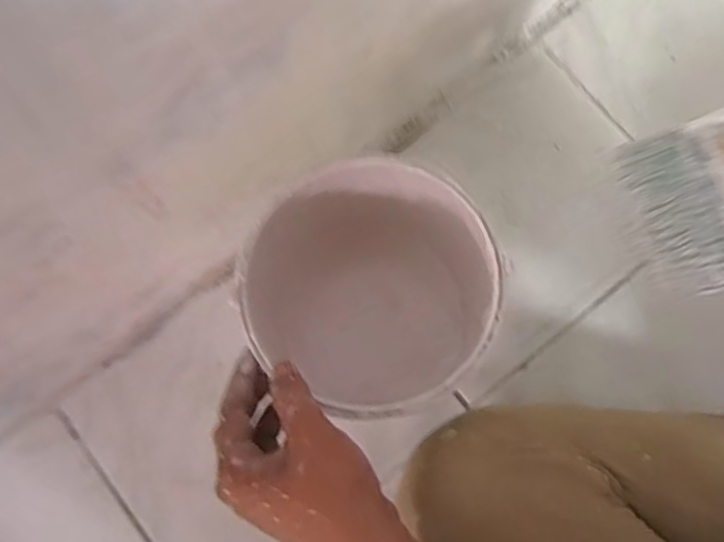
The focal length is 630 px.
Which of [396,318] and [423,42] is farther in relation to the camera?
[396,318]

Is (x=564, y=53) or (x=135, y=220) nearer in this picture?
(x=135, y=220)

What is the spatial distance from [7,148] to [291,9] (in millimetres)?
180

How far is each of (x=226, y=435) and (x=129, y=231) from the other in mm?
179

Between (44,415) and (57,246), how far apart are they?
0.247 metres

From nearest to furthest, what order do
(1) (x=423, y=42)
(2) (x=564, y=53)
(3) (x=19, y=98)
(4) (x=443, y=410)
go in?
1. (3) (x=19, y=98)
2. (1) (x=423, y=42)
3. (4) (x=443, y=410)
4. (2) (x=564, y=53)

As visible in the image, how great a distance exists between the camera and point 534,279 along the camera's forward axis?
2.020 ft

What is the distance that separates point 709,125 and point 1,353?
521mm

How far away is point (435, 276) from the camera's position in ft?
1.963

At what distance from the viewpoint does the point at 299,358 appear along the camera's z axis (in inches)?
23.03

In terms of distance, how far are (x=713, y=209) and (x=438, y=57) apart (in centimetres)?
30.5

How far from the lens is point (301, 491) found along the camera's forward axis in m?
0.352

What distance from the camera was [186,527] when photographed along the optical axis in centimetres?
58.7

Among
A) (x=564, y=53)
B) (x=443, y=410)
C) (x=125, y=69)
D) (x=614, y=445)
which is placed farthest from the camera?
(x=564, y=53)

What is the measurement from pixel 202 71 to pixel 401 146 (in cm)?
31.0

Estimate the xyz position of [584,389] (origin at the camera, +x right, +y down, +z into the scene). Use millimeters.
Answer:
(215, 115, 606)

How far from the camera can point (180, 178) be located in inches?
18.21

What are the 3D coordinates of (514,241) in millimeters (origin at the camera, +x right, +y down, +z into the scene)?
(150, -29, 620)

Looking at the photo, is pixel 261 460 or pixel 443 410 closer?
pixel 261 460

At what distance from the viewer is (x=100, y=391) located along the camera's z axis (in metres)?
0.599

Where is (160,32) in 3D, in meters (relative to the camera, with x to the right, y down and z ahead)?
(-0.105, -0.124, 0.336)

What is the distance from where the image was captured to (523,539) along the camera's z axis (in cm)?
38.5

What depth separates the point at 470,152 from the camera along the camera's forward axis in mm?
644
